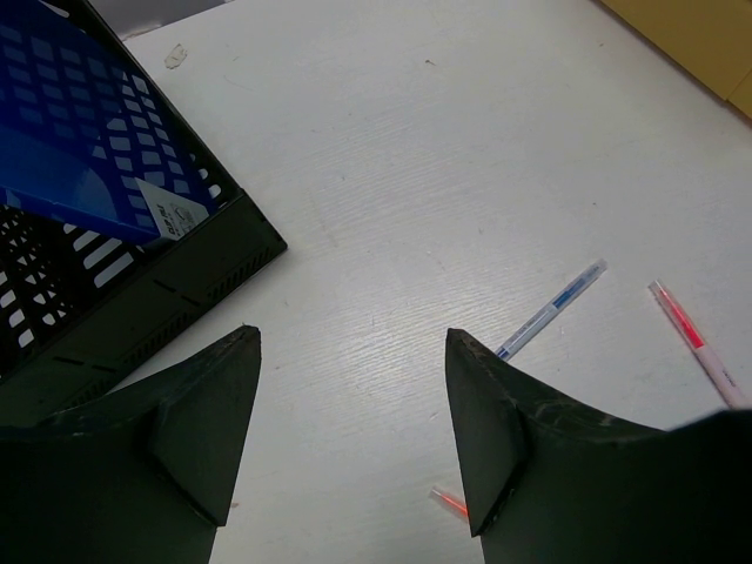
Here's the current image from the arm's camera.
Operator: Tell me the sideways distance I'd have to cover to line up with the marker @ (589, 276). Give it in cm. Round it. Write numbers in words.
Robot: Seventeen centimetres right
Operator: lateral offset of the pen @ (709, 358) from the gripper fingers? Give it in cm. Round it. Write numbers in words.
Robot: Twenty-four centimetres right
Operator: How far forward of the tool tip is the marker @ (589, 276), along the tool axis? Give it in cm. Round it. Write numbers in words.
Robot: Fourteen centimetres
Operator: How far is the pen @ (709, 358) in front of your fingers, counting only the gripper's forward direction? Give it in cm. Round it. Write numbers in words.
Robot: Eight centimetres
